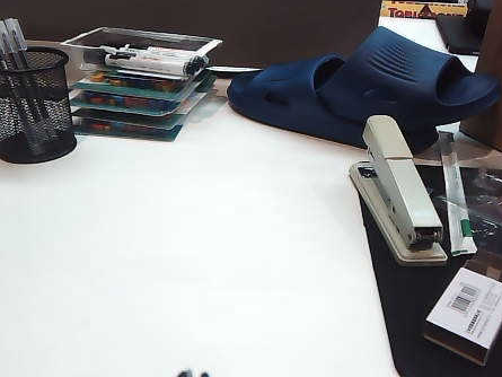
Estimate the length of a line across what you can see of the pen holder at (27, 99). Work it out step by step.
Actual size ≈ 9.5 cm
Edges: (21, 69), (32, 162)
Size in the image = √((32 − 21)² + (162 − 69)²) = 94 px
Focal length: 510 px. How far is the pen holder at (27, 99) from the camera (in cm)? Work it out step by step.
Distance from the camera = focal length × actual size ÷ size in the image = 510 × 9.5 ÷ 94 = 51.5 cm
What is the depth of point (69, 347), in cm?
32.0
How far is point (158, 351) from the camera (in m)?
0.318
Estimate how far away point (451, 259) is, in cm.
39.9
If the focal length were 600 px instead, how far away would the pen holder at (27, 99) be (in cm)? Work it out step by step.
Distance from the camera = focal length × actual size ÷ size in the image = 600 × 9.5 ÷ 94 = 60.6 cm
